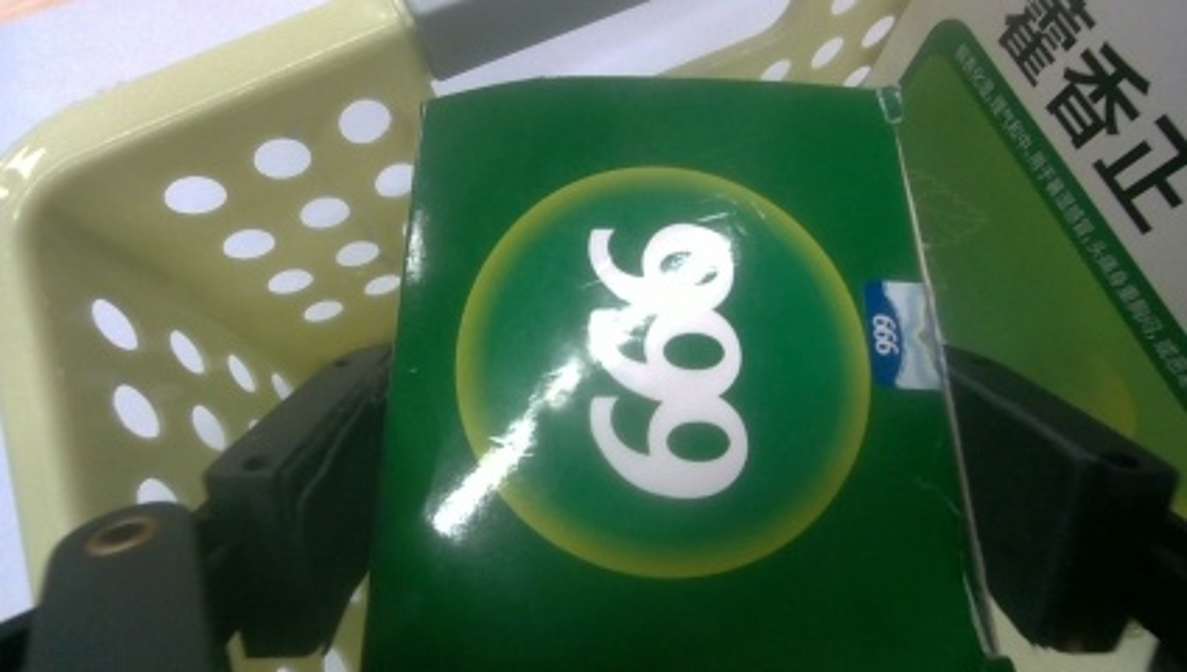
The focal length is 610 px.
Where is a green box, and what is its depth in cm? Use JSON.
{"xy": [673, 505], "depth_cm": 6.6}
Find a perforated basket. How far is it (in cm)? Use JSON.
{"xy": [202, 197], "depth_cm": 10.1}
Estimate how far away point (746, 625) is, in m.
0.06
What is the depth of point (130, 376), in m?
0.09
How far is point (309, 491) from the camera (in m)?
0.06
